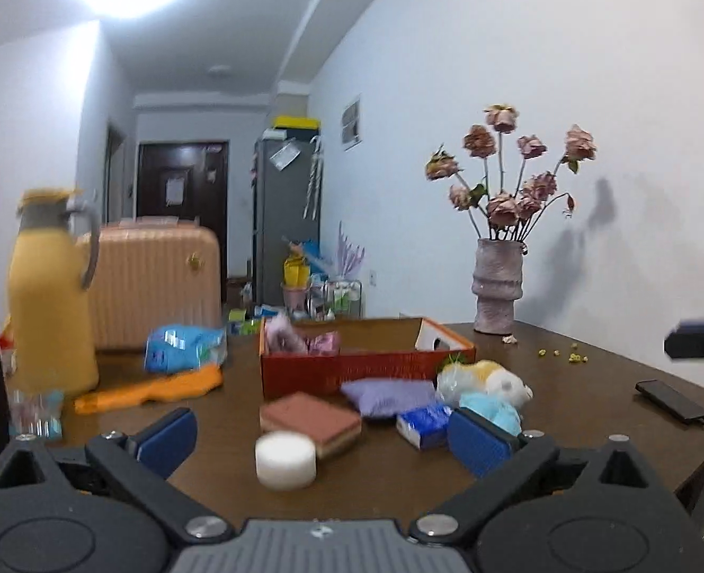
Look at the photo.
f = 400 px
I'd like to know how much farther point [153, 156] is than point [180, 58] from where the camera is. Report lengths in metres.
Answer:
Approximately 1.17 m.
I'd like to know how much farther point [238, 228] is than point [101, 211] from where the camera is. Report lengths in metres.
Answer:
Approximately 1.74 m.
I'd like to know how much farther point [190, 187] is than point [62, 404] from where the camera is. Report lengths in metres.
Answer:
Approximately 4.15 m.
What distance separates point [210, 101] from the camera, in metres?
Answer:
Approximately 4.26 m.
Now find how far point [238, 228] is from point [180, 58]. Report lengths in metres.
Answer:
Approximately 2.29 m.
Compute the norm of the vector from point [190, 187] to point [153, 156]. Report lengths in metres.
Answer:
Approximately 0.64 m.
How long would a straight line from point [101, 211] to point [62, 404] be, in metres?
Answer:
Approximately 3.40 m.
